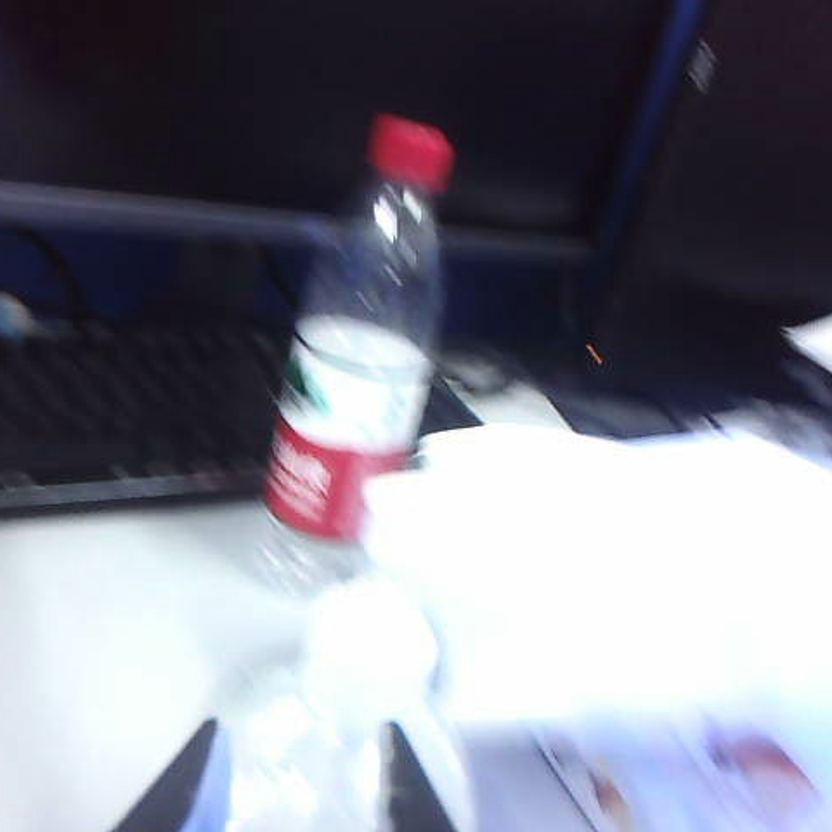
forward reach from the jaw tips to the black keyboard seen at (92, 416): 303 mm.
the black keyboard lateral side vs the fingertips: Left.
